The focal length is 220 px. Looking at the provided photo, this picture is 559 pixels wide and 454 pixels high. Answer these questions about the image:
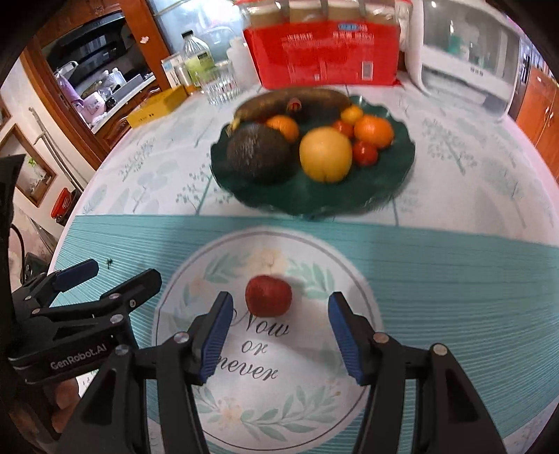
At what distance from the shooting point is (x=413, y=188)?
0.190 metres

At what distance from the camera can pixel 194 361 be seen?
0.223 feet

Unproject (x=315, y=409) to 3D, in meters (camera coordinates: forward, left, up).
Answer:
(0.119, -0.026, -0.124)

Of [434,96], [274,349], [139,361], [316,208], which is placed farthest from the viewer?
[434,96]

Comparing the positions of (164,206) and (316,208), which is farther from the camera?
(164,206)

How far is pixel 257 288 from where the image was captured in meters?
0.145

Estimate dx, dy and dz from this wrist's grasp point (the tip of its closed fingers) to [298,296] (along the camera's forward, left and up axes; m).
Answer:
(0.035, -0.013, -0.008)

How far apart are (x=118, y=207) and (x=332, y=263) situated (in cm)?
33.8

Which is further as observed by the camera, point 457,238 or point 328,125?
point 328,125

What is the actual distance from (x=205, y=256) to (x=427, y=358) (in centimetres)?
19.3

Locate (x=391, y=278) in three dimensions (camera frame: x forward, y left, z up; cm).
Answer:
(15.5, -9.0, -3.1)

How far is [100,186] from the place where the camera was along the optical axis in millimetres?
342

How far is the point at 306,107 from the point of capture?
0.223 metres

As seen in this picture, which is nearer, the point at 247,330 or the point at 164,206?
the point at 247,330

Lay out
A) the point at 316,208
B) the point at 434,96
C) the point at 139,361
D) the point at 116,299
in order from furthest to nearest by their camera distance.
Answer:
the point at 434,96 → the point at 316,208 → the point at 116,299 → the point at 139,361

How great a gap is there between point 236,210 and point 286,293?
0.112 m

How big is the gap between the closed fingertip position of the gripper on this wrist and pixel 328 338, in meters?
0.052

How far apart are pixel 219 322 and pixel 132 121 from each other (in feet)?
2.206

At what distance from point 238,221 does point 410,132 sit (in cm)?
26.4

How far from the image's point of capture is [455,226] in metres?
0.160

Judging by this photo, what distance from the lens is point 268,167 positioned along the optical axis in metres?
0.186

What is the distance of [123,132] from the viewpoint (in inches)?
40.39

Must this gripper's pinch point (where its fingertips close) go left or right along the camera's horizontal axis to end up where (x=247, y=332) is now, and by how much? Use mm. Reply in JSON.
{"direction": "left", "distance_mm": 27}

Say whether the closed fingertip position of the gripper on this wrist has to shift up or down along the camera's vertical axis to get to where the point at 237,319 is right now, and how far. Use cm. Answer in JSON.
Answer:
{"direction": "down", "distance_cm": 2.8}

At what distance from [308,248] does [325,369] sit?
0.332 ft

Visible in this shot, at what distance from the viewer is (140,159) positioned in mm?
337

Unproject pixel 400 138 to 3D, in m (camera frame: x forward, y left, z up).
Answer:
(0.201, -0.140, 0.119)
